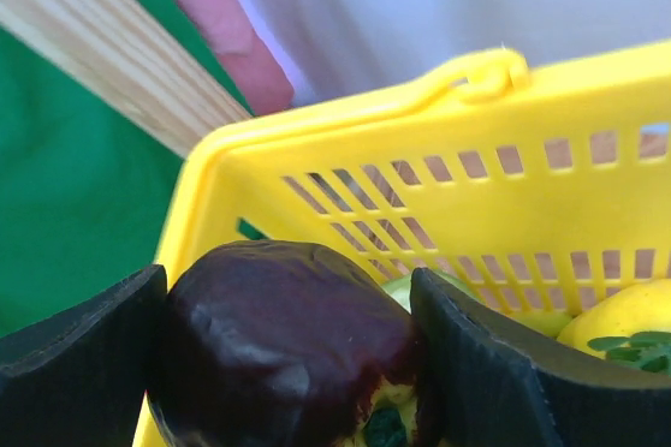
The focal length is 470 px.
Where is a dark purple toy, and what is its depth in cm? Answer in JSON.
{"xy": [277, 389], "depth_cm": 9.1}
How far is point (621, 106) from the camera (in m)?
0.16
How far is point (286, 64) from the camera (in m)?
0.49
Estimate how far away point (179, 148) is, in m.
0.26
